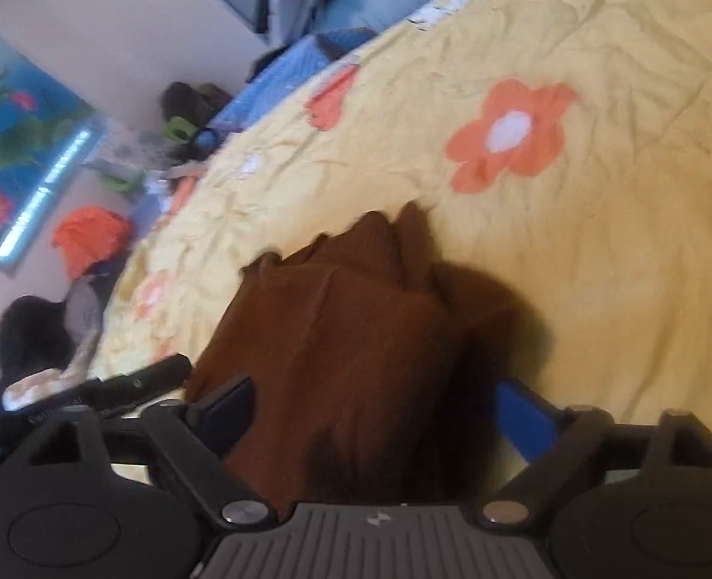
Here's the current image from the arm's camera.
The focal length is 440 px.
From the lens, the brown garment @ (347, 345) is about 179 mm away.
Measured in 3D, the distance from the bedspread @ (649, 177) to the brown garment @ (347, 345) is 154 mm.
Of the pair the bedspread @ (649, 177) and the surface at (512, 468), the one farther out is the bedspread @ (649, 177).
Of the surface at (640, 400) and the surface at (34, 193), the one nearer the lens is the surface at (640, 400).
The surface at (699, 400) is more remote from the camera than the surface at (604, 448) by 36 mm.
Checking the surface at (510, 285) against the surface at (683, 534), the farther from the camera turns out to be the surface at (510, 285).
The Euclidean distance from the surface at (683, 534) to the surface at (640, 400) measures 98 mm.
